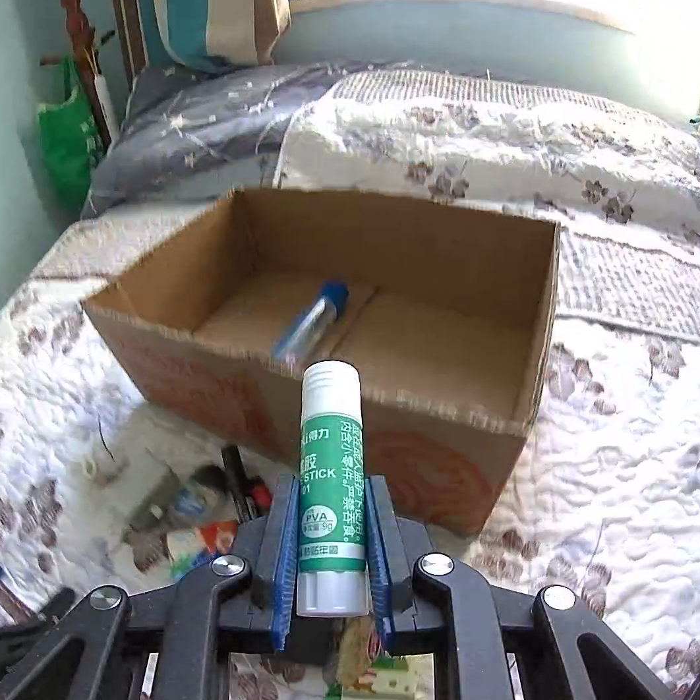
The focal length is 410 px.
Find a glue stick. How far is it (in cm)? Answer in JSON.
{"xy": [331, 573], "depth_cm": 9.3}
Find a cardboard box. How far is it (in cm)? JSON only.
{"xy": [444, 323], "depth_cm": 37.6}
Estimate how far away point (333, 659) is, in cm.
21.1
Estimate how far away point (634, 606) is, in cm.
18.6
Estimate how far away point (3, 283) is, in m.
0.89
